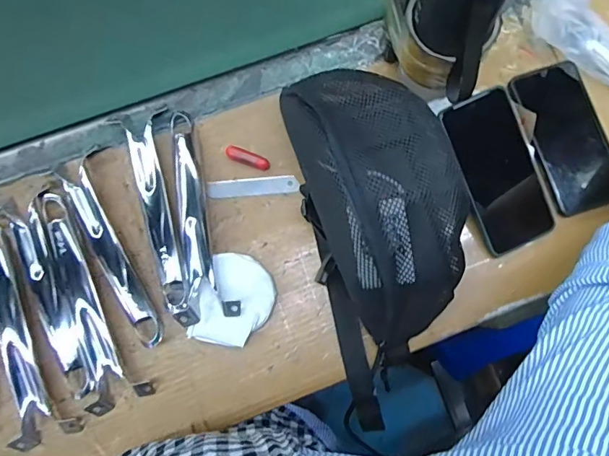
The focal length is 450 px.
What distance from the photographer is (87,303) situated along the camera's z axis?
471 millimetres

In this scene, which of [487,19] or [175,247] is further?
[175,247]

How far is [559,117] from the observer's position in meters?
0.475

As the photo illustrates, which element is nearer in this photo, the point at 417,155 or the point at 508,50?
the point at 417,155

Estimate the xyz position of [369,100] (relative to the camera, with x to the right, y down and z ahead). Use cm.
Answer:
(6.6, -12.8, 44.9)

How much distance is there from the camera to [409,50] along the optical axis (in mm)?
412

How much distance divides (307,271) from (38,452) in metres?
0.317

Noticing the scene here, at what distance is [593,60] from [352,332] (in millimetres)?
390

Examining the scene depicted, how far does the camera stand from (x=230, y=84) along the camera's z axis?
0.508 meters

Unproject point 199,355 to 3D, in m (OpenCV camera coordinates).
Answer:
(-0.104, 0.128, 0.461)

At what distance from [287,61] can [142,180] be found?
203 millimetres

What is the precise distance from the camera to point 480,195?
57.4 cm

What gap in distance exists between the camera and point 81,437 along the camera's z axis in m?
0.462

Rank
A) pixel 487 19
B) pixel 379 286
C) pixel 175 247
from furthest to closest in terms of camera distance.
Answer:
1. pixel 175 247
2. pixel 379 286
3. pixel 487 19

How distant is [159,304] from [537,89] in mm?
467

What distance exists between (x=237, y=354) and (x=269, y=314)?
0.051 metres

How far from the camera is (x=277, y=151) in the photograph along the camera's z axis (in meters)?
0.494

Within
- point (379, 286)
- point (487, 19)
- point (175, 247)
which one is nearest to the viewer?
point (487, 19)

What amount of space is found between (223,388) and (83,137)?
0.995 feet

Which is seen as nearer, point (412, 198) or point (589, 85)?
point (412, 198)

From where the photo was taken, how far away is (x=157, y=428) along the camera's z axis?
457 mm

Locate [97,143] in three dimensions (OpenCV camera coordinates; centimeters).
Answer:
(-21.8, -8.9, 49.9)

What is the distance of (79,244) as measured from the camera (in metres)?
0.472
